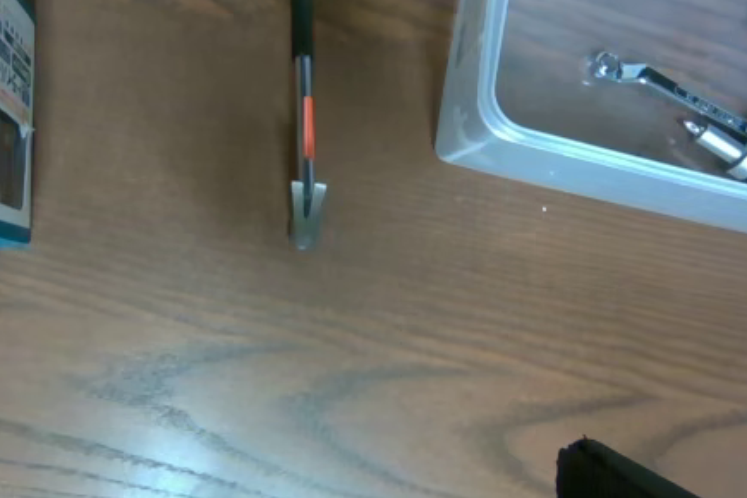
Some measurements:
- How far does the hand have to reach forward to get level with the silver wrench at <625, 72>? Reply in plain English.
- Depth-wise, along the approach, the silver wrench at <625, 72> lies in front of the fingers by 0.285 m.
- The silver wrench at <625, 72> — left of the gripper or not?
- No
